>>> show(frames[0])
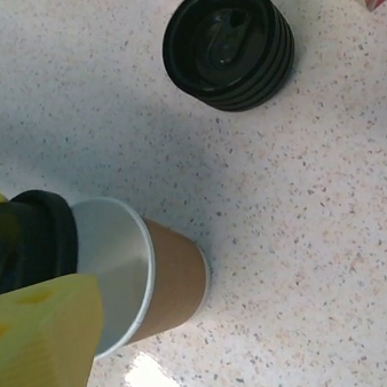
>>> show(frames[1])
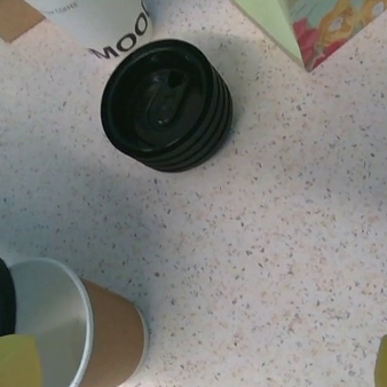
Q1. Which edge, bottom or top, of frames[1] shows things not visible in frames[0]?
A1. top

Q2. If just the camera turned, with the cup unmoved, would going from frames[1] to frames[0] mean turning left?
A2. yes

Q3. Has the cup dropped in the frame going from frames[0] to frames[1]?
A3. yes

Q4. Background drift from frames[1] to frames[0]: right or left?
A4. right

